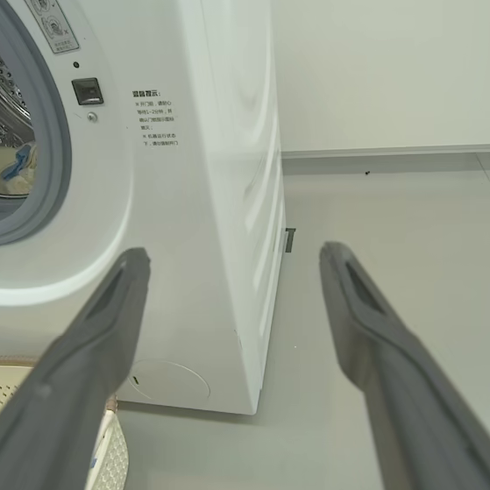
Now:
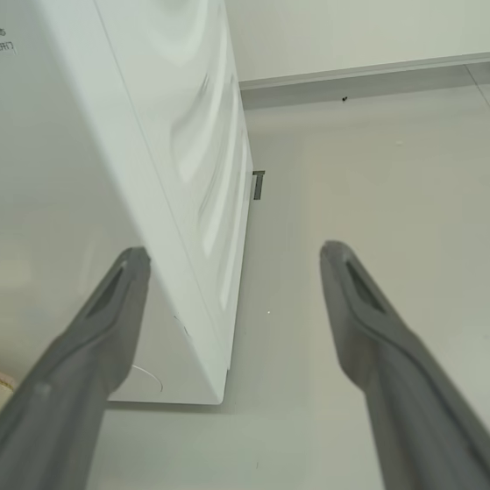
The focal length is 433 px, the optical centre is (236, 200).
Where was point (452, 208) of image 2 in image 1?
[456, 274]
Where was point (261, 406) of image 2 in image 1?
[286, 422]
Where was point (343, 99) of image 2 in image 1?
[366, 173]
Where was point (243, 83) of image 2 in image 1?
[284, 153]
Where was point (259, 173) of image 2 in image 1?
[290, 230]
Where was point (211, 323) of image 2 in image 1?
[254, 345]
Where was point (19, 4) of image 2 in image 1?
[188, 122]
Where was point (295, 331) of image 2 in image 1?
[317, 364]
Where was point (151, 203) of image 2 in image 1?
[231, 245]
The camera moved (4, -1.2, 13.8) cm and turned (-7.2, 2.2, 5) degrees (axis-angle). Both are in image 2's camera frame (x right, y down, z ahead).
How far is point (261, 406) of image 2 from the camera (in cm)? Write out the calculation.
Match in image 1: (286, 422)
Lens distortion: small
With the camera's turn undone = (286, 422) rotated by (7.2, -2.2, -5) degrees = (283, 352)
Shift in y = 352 - 406 = -54 px
Pixels from centre = 352 - 200 = 152 px
Depth = (focal length × move down - pixels from centre × move ahead) / shift = (433 × (-1.2) - 152 × 13.8) / (-54) = (-519.6 - 2097.6) / (-54) = -2617.2 / (-54) = 48.5 cm
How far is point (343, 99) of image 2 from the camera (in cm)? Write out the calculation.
Match in image 1: (366, 173)
Lens distortion: small
With the camera's turn undone = (366, 173) rotated by (7.2, -2.2, -5) degrees = (345, 108)
Shift in y = 108 - 99 = 9 px, too small to triangulate
Estimated depth ≈ 94.8 cm
